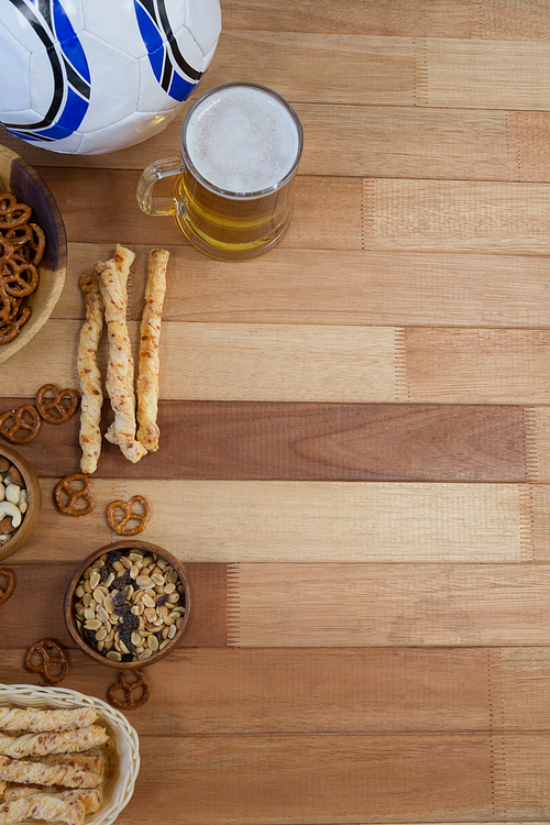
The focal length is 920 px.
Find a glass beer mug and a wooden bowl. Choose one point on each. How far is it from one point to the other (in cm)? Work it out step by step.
Glass beer mug: pixel (230, 171), depth: about 77.1 cm
Wooden bowl: pixel (74, 598), depth: about 80.1 cm
Difference in the image plane: about 39.0 cm
Depth difference = 80.1 - 77.1 = 3.0 cm
Distance = sqrt(difference in the image plane^2 + depth difference^2) = sqrt(39.0^2 + 3.0^2) = 39.1 cm
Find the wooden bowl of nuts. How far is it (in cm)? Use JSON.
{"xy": [129, 604], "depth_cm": 79.3}
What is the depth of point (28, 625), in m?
0.827
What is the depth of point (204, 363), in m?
0.862
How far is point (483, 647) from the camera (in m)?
0.852
